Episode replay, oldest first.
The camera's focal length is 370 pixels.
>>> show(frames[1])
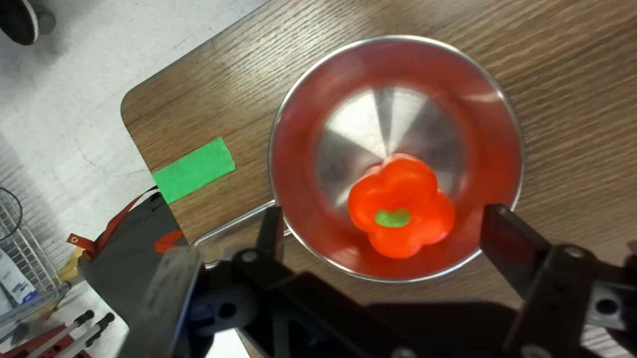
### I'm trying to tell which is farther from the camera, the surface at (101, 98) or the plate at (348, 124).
Checking the surface at (101, 98) against the plate at (348, 124), the farther from the camera turns out to be the surface at (101, 98).

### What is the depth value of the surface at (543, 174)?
The surface at (543, 174) appears at a camera distance of 23.4 centimetres.

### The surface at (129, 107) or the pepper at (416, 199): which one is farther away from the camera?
Of the pair the surface at (129, 107) and the pepper at (416, 199), the one farther out is the surface at (129, 107).

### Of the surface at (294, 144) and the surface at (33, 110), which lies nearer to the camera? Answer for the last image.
Depth-wise, of the surface at (294, 144) and the surface at (33, 110), the nearer is the surface at (294, 144).

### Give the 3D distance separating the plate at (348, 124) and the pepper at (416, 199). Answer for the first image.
Taking depth into account, the plate at (348, 124) and the pepper at (416, 199) are 7.2 centimetres apart.

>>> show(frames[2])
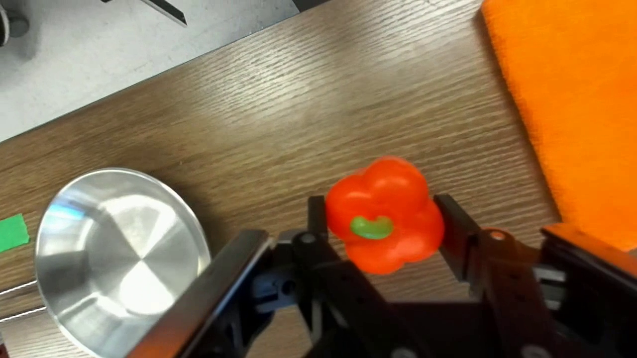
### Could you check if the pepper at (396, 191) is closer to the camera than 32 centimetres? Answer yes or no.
yes

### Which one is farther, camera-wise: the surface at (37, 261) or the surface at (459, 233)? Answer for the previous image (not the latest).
Of the surface at (37, 261) and the surface at (459, 233), the one farther from the camera is the surface at (37, 261).

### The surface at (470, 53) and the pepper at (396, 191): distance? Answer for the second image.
The vector from the surface at (470, 53) to the pepper at (396, 191) has a length of 13.3 centimetres.

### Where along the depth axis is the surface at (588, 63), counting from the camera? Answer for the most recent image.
By my estimate, the surface at (588, 63) is 21.7 centimetres from the camera.

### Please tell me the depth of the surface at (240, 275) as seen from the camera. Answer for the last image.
By my estimate, the surface at (240, 275) is 10.3 centimetres from the camera.

